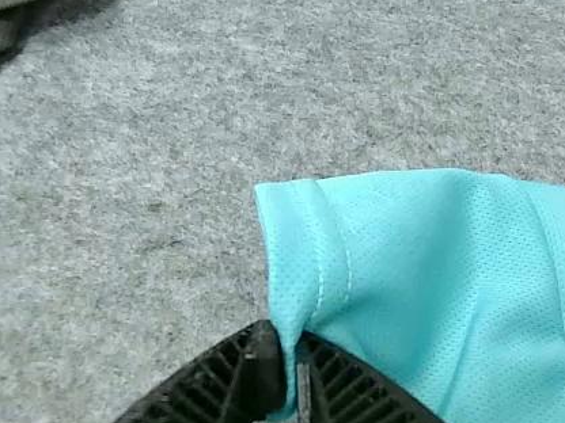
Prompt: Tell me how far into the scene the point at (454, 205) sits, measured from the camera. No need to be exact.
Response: around 0.15 m

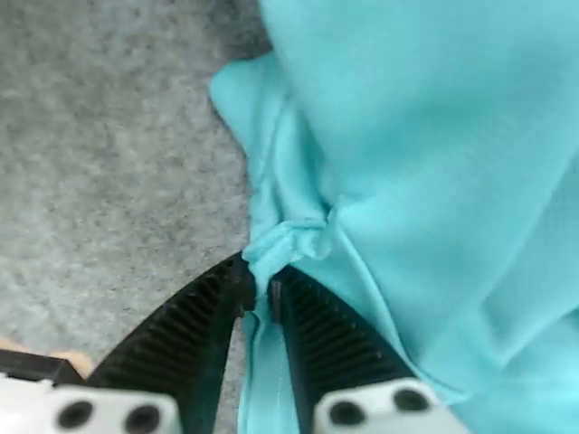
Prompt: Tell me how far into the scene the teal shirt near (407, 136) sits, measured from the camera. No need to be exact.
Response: around 0.09 m

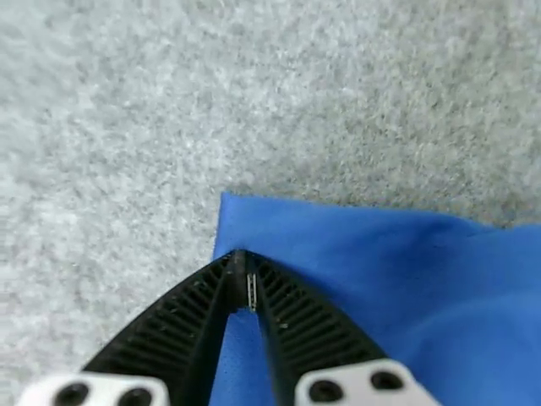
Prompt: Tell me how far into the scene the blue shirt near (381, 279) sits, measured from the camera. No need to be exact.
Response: around 0.13 m

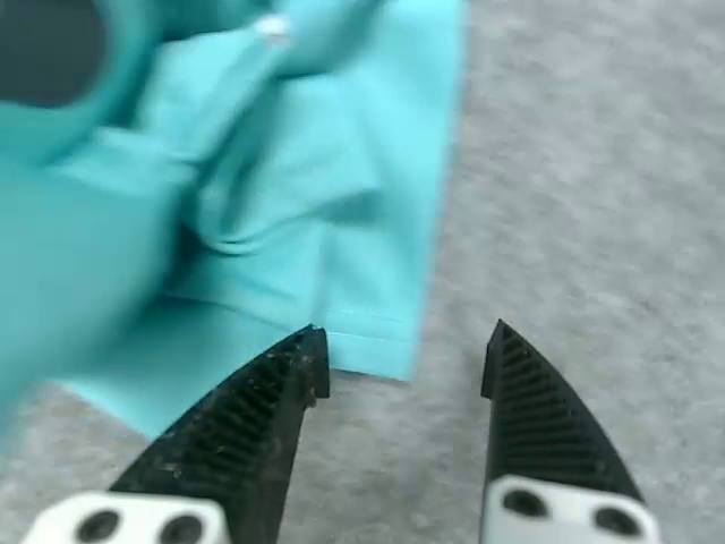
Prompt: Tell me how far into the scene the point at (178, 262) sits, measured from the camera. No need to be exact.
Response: around 0.14 m

